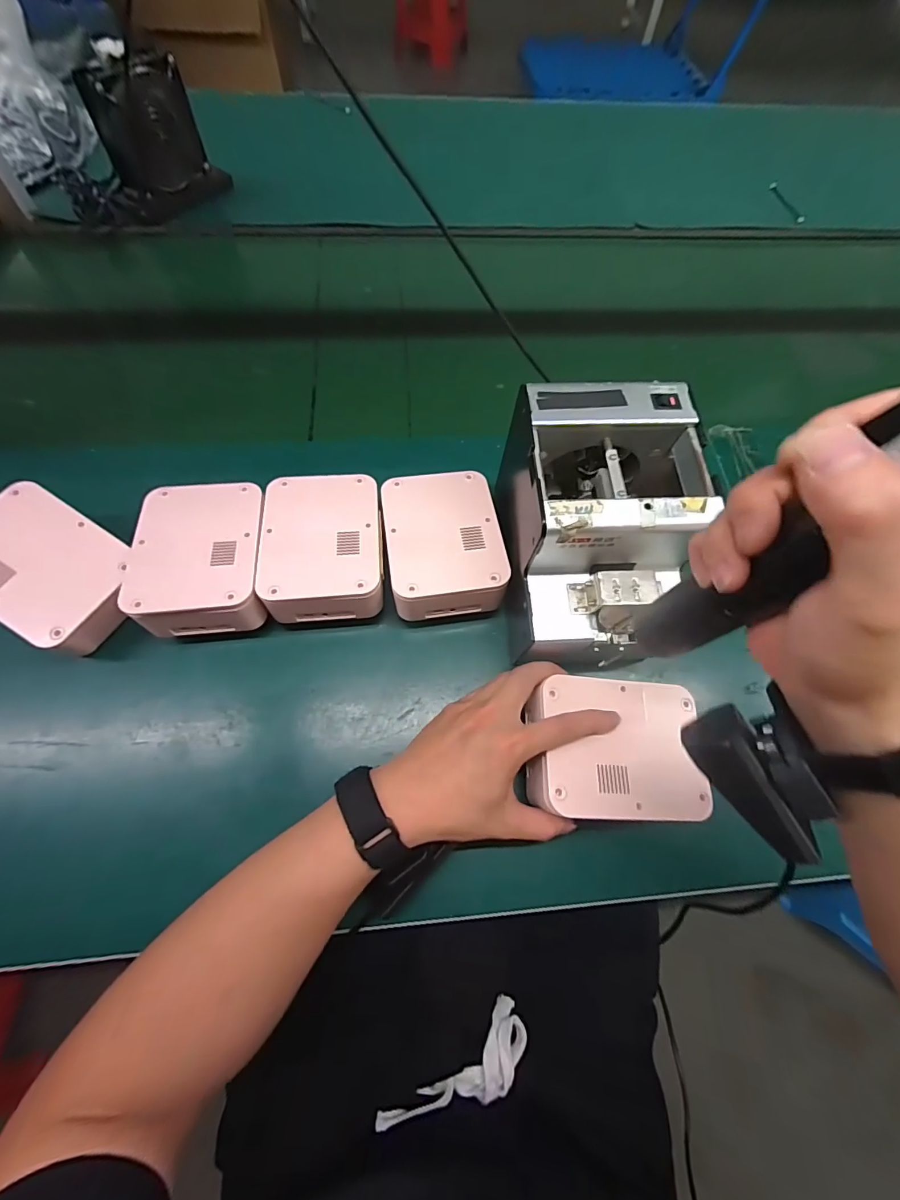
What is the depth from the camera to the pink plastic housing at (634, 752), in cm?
33.3
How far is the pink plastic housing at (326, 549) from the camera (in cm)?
39.5
